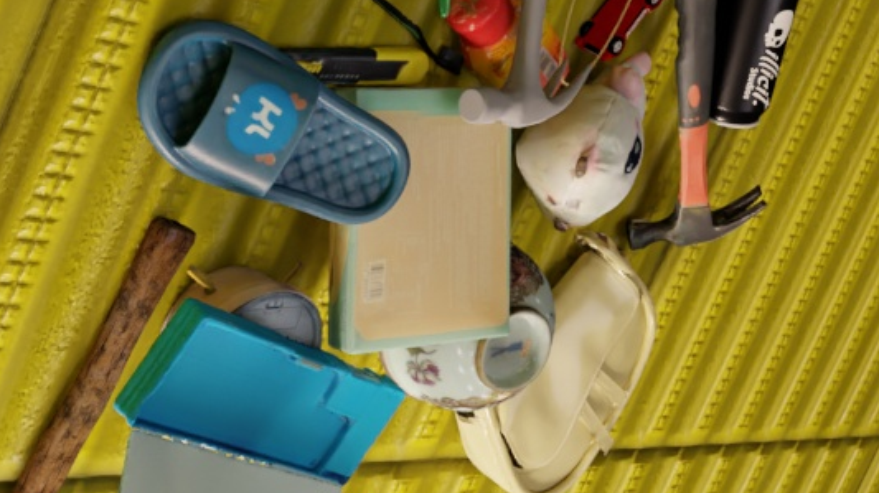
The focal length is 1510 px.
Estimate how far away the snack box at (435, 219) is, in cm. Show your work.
Edges: (420, 88), (420, 345)
Real span ~ 19.4 cm
Span in pixels = 345 - 88 = 257 px
Distance from the camera = focal length * real span / span in pixels = 1510 * 19.4 / 257 = 114.0 cm
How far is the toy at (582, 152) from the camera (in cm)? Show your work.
Edges: (515, 162), (651, 62)
Real span ~ 14.5 cm
Span in pixels = sqrt((651 - 515)**2 + (162 - 62)**2) = 169 px
Distance from the camera = focal length * real span / span in pixels = 1510 * 14.5 / 169 = 129.6 cm
